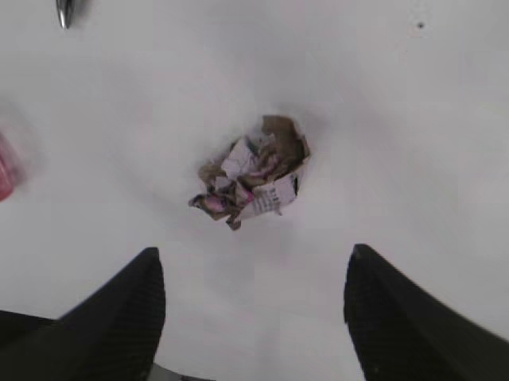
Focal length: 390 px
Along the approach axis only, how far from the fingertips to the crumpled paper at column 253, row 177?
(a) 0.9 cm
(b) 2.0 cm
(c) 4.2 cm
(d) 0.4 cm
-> c
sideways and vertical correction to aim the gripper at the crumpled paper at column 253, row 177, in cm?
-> Right 0.1 cm / up 0.8 cm.
